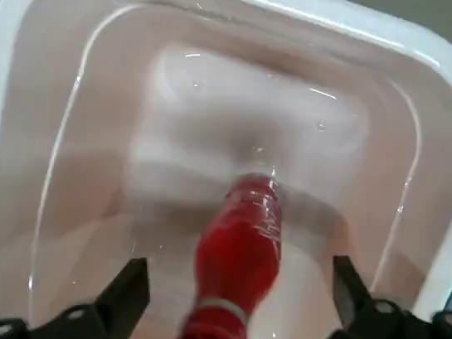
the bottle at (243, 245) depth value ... 17 cm
